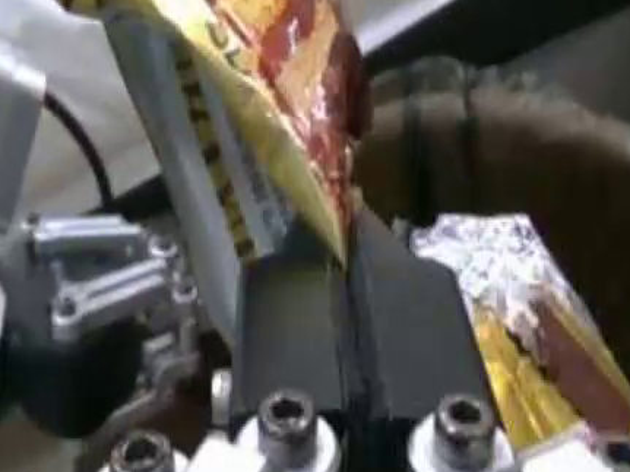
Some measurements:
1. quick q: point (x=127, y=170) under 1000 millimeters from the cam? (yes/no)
yes
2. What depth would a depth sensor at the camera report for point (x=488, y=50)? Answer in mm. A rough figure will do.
about 911 millimeters
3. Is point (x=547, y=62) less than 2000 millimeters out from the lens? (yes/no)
yes
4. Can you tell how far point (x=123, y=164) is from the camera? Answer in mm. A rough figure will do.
about 687 millimeters
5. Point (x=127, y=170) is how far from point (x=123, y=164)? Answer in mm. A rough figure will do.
about 6 millimeters
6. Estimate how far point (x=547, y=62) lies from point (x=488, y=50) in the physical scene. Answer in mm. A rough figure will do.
about 100 millimeters
